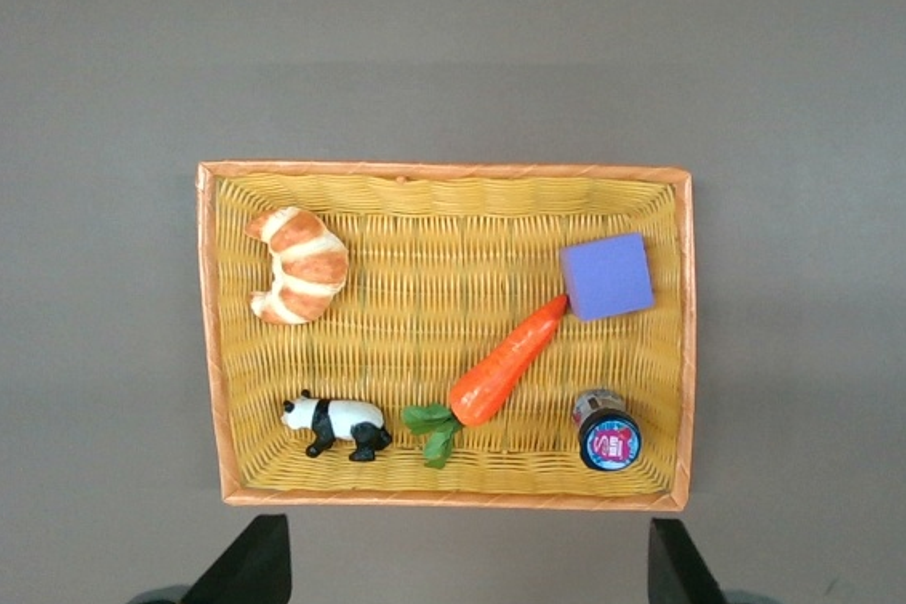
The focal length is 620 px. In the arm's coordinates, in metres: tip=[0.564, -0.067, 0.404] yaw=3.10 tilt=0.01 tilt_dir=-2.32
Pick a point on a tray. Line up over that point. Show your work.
Tray: at (455, 178)
Going straight down, the gripper lands at: (494, 357)
Offset right in the picture: about -0.028 m
Offset up in the picture: about 0.148 m
Picture right, in the arm's axes = (cos(yaw), sin(yaw)) = (cos(3.10), sin(3.10)) = (-0.999, 0.042)
Picture up, in the arm's axes = (-sin(yaw), cos(yaw)) = (-0.042, -0.999)
Move = offset right * picture right + offset up * picture up = -0.028 * (-0.999, 0.042) + 0.148 * (-0.042, -0.999) = (0.022, -0.149) m
New position = tip + move = (0.564, -0.067) + (0.022, -0.149) = (0.586, -0.216) m
Length of the move = sqrt(0.022^2 + (-0.149)^2) = 0.151 m
Lined up before the move (within 0.02 m)? 0.151 >= 0.02, so no
